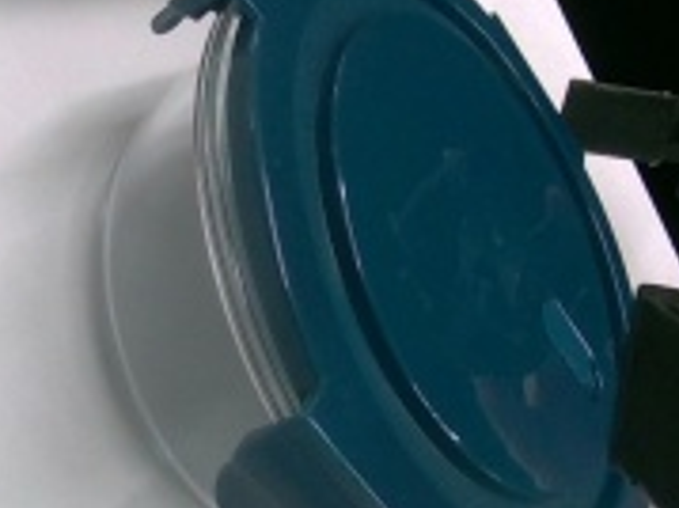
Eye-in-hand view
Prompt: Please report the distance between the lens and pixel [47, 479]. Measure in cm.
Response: 15.4 centimeters

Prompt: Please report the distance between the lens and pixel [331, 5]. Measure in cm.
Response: 16.9 centimeters

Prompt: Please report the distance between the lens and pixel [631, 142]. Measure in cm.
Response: 28.8 centimeters

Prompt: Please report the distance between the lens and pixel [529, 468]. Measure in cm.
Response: 16.8 centimeters

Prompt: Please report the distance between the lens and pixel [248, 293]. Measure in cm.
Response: 12.7 centimeters

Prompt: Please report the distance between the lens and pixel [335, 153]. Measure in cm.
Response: 14.7 centimeters

